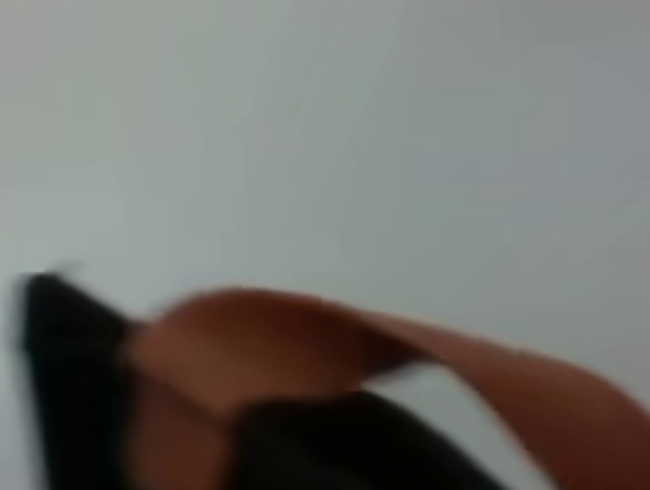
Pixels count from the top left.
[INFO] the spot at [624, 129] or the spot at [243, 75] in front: spot at [624, 129]
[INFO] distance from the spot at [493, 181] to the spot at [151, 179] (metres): 0.147
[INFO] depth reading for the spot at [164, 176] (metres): 0.587
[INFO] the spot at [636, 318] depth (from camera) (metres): 0.454
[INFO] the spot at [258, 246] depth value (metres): 0.541
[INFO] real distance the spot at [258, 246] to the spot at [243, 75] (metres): 0.097
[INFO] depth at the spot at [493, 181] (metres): 0.512
